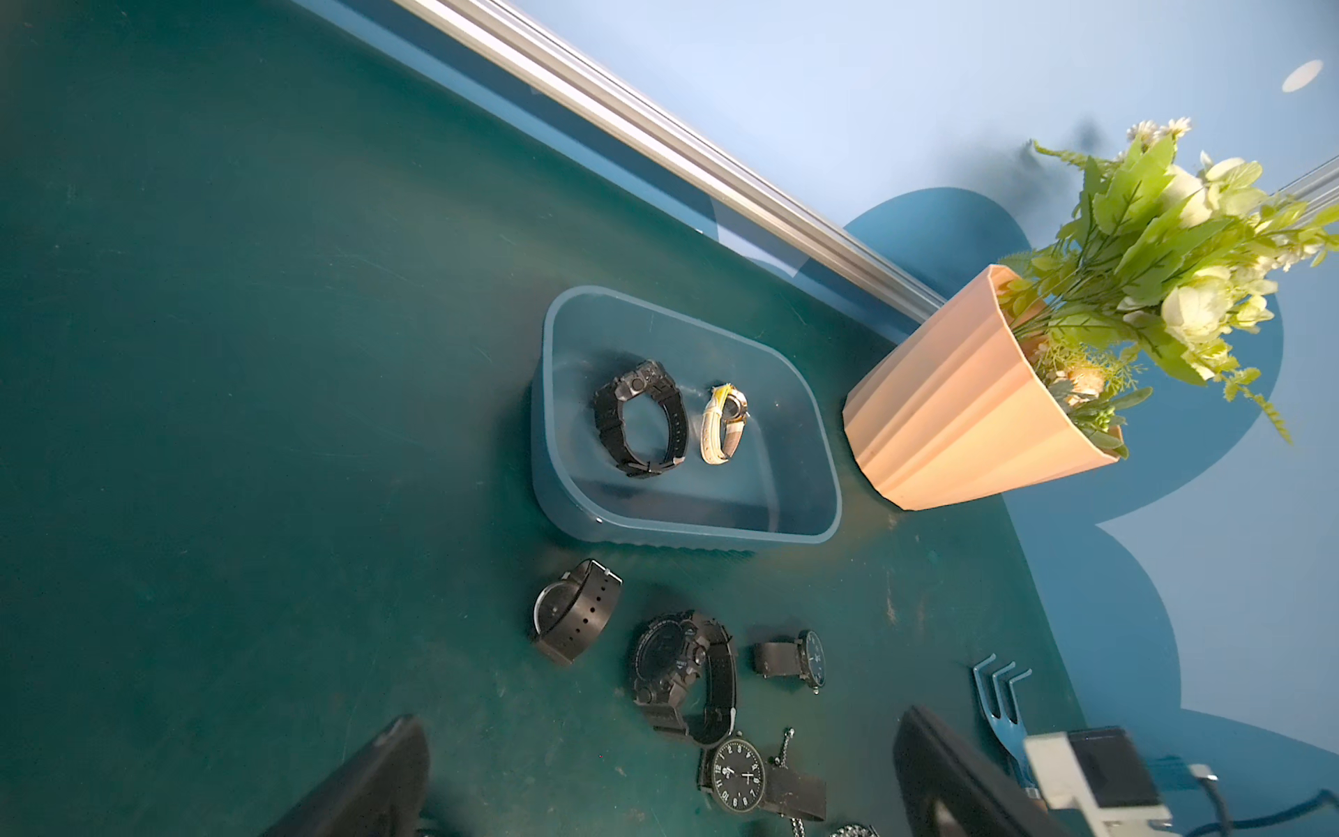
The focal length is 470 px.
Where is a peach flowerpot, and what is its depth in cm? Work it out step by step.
Position in the image: (959, 431)
Opposite edges: (861, 470), (1034, 373)
Size in pixels = sqrt((1034 - 861)^2 + (470 - 373)^2) = 198 px
Physical size ≈ 17.5 cm
Depth = focal length * physical size / size in pixels = 470 * 17.5 / 198 = 41.5 cm
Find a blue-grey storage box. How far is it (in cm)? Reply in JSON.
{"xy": [755, 501], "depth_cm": 39.5}
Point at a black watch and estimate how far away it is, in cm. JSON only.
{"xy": [778, 658], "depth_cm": 32.9}
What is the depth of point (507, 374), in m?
0.323
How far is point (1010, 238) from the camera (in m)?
0.552
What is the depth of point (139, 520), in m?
0.202
